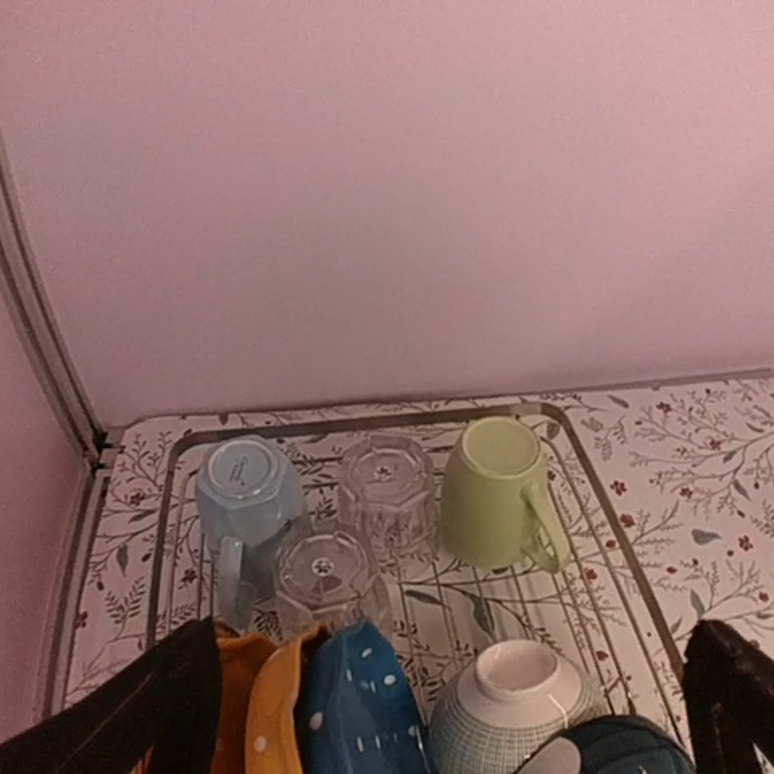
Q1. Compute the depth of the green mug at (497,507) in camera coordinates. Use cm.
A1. 36.3 centimeters

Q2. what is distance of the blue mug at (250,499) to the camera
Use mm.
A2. 317 millimeters

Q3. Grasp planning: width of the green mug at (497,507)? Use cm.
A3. 7.5 centimeters

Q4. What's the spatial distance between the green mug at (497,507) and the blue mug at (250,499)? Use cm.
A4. 16.1 centimeters

